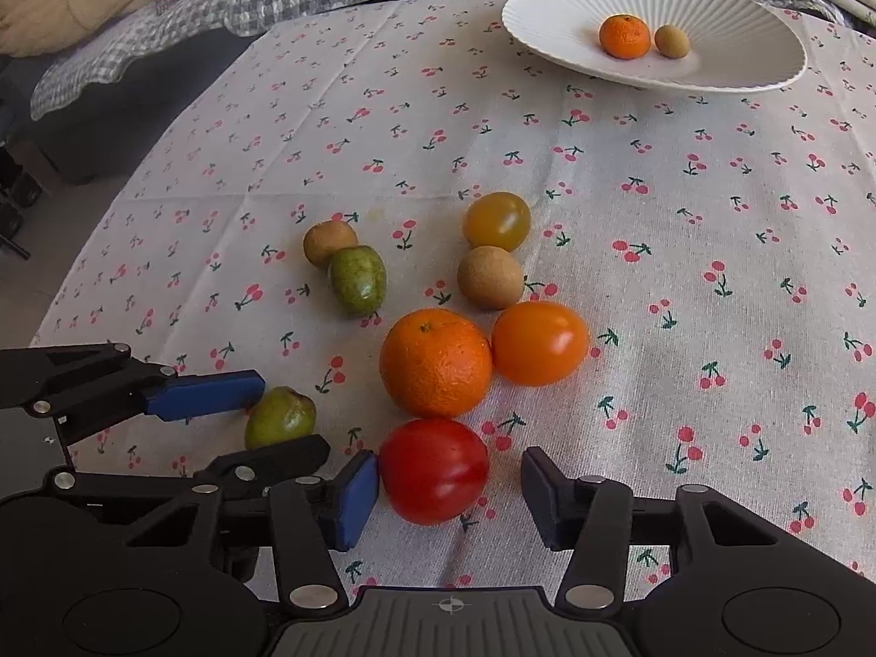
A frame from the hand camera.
A string stretched from the red tomato seen at (433,471) to the yellow tomato seen at (496,219) would measure 5 inches.
Between the red tomato seen at (433,471) and the white ribbed plate, the greater distance from the camera belongs to the white ribbed plate.
The camera sees the brown kiwi at a depth of 8 inches.
Depth comparison of the orange tomato seen at (539,343) and the yellow tomato seen at (496,219): the farther is the yellow tomato.
The real-world distance between the brown kiwi seen at (489,278) and the white ribbed plate seen at (730,4) is approximately 13 inches.
